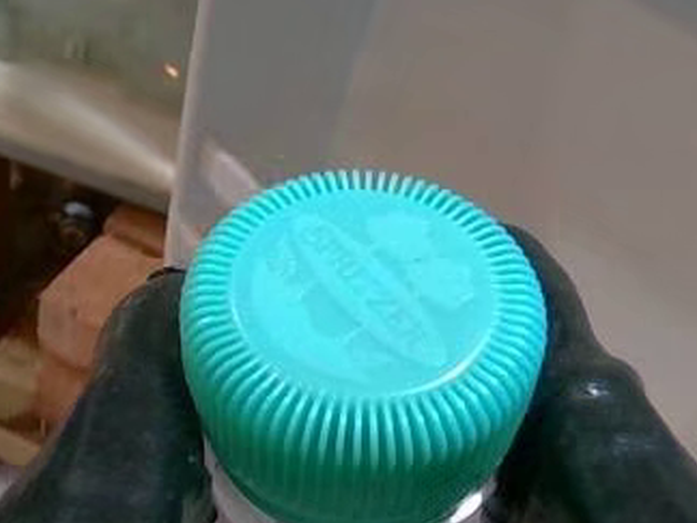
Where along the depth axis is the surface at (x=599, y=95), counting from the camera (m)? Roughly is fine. 0.35 metres
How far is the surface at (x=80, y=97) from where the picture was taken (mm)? 728 millimetres
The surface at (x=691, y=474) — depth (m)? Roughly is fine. 0.07 metres
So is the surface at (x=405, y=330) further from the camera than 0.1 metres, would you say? Nope
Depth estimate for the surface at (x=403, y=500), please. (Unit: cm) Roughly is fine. 7 centimetres
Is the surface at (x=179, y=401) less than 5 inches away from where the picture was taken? Yep
